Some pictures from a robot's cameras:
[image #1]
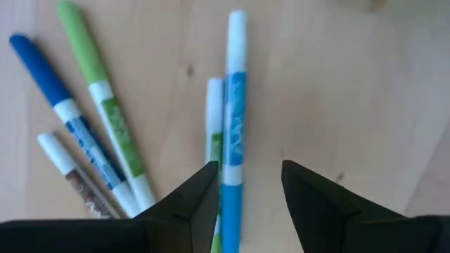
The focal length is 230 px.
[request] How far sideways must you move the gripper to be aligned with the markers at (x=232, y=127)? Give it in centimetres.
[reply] 0.8 cm left
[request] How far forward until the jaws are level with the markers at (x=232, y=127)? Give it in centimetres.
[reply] 0.9 cm
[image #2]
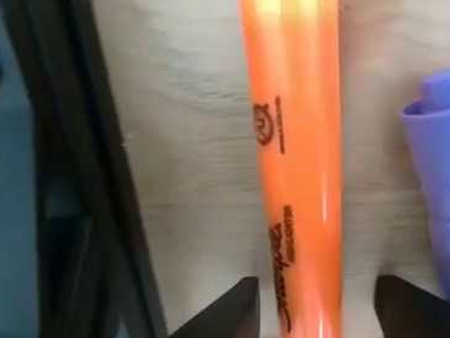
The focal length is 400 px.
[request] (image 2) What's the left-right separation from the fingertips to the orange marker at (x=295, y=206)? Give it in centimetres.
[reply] 0.7 cm left
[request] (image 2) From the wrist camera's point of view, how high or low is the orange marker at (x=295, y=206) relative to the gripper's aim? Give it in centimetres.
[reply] 3.1 cm up
